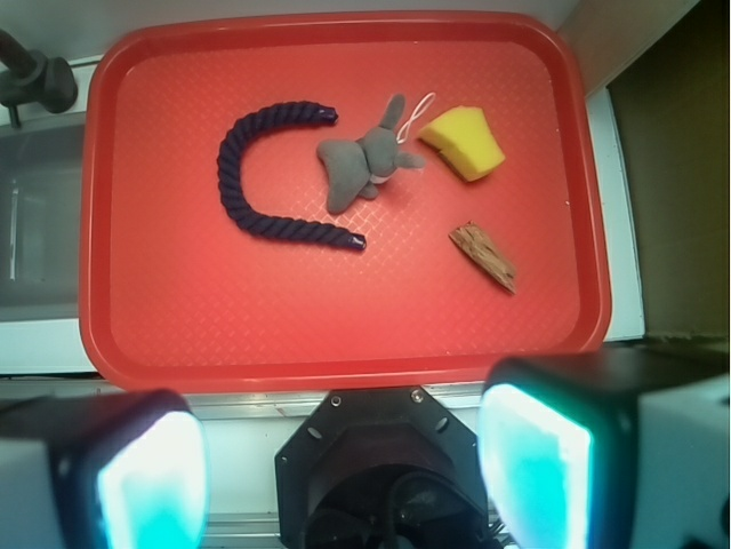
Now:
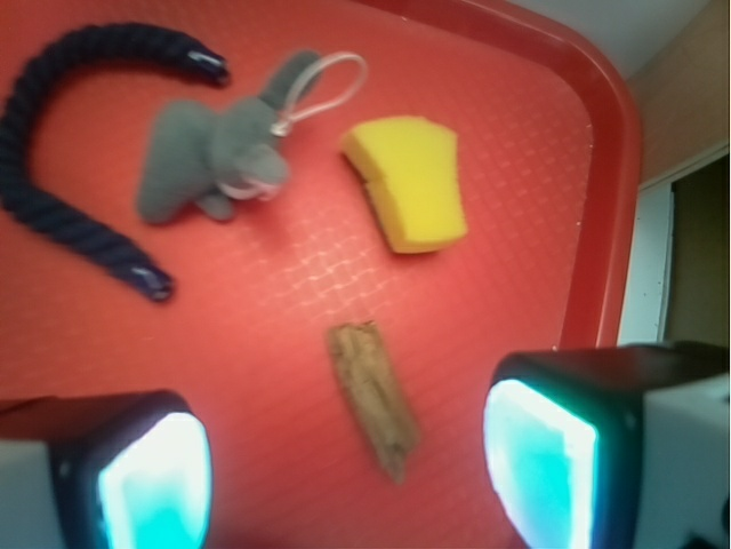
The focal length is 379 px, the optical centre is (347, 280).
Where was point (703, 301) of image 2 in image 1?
[641, 148]
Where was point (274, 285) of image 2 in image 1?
[413, 221]
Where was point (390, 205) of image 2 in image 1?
[462, 157]
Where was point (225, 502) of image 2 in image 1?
[433, 336]
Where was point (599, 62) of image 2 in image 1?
[540, 30]
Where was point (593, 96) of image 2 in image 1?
[542, 51]
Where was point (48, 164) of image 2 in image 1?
[261, 202]
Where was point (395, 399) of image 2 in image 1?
[499, 252]
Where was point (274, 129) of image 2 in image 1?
[397, 140]
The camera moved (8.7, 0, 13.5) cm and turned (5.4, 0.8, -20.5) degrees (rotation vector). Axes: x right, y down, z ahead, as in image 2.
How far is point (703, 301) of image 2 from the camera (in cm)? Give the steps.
In image 1: (641, 148)
Lens distortion: too large to triangulate
Depth ≈ 16.5 cm
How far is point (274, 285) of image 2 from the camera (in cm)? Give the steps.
In image 1: (413, 221)
Lens distortion: small
With the camera's turn undone = (413, 221) rotated by (-5.4, -0.8, 20.5) degrees = (417, 282)
Disparity in x = 417 − 274 = 143 px
Pixels from centre = 417 − 347 = 70 px
Depth = (focal length × move right − pixels from centre × move ahead) / disparity = (379 × 8.7 − 70 × 13.5) / 143 = (3297.3 − 945) / 143 = 2352.3 / 143 = 16.4 cm
